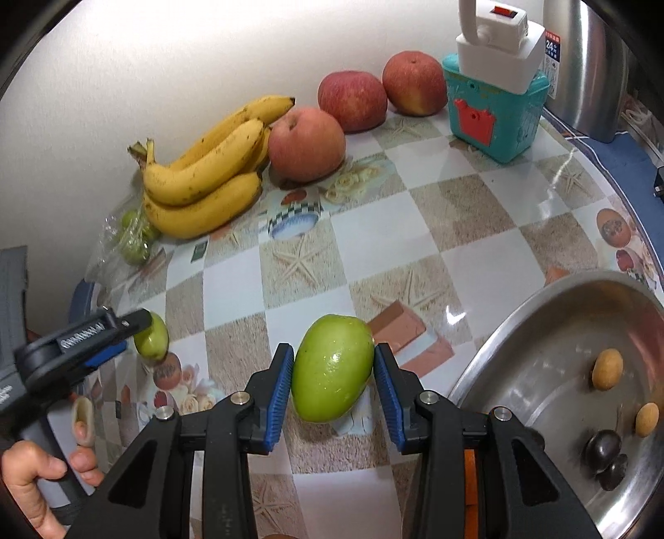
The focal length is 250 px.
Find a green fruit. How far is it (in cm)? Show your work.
Position in the image: (335, 354)
Endpoints: (294, 363), (369, 375)
Size in pixels = √((369 − 294)² + (375 − 363)²) = 76 px
Real size ≈ 3.5 cm
Depth = focal length × real size / size in pixels = 250 × 3.5 / 76 = 11.5 cm
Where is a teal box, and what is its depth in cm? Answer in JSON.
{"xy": [496, 120], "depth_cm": 13.6}
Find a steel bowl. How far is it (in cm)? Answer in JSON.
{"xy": [533, 367], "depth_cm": 11.2}
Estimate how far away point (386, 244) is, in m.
0.18
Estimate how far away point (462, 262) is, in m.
0.15
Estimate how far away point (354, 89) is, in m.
0.20
